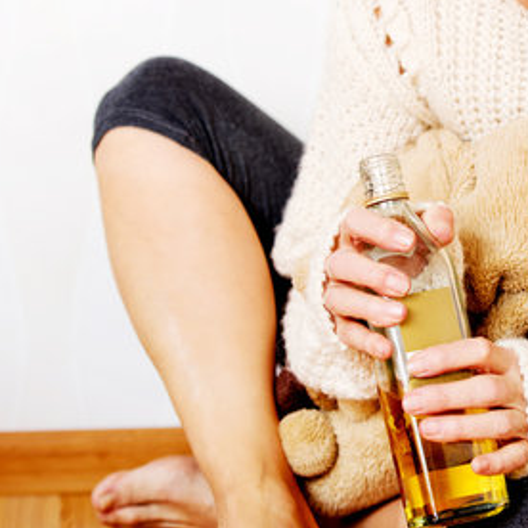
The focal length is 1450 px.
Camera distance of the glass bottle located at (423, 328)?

103.8 centimetres

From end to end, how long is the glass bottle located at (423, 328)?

26.9 centimetres

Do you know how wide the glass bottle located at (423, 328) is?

6.6 centimetres

